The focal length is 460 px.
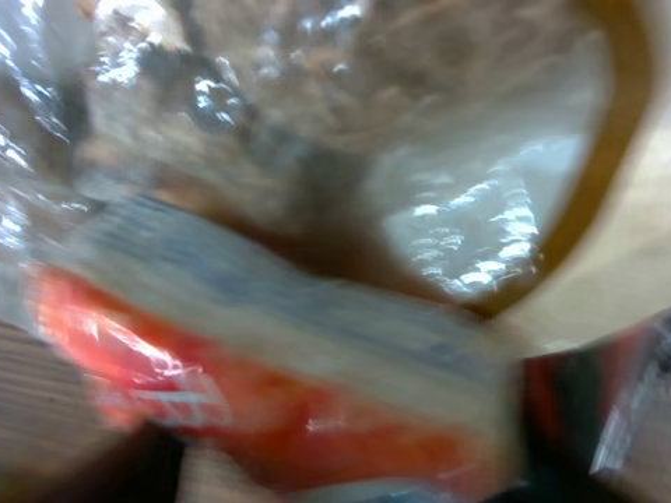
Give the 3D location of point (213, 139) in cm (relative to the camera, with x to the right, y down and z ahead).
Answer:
(-2.8, -2.5, 10.3)

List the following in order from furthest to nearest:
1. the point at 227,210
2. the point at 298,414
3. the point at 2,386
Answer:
1. the point at 2,386
2. the point at 227,210
3. the point at 298,414

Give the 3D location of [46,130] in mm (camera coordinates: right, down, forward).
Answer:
(-72, -30, 112)

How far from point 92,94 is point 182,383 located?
0.07 metres

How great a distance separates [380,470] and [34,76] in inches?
4.48

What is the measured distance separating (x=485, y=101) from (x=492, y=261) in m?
0.03

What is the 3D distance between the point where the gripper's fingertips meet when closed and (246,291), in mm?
36

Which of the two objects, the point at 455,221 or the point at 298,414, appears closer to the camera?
the point at 298,414

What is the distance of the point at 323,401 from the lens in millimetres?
64

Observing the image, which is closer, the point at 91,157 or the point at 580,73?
the point at 580,73

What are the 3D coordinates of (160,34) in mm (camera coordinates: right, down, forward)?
(-36, -45, 93)

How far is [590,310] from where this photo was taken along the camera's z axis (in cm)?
10.1

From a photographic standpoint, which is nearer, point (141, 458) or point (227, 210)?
point (141, 458)

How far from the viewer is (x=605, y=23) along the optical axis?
7.5cm

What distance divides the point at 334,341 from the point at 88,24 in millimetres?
86

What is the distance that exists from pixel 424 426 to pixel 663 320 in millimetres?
73

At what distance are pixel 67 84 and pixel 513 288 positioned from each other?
113mm

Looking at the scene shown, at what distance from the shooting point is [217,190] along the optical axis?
109 millimetres

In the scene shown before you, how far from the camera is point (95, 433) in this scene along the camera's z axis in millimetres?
199

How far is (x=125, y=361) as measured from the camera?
2.77 inches

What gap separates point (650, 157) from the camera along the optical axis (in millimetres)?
84

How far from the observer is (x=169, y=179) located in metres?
0.11

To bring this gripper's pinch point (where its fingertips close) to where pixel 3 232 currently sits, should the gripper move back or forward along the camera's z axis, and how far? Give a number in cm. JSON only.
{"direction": "forward", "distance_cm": 3.4}

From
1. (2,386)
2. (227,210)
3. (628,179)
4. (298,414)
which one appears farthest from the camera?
(2,386)

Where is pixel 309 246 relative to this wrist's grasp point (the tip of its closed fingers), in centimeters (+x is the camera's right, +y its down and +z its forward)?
(-0.6, -3.6, 1.6)

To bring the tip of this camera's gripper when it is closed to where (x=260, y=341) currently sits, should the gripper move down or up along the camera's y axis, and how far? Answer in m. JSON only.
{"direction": "up", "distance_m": 0.021}

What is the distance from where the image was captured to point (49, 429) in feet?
0.68
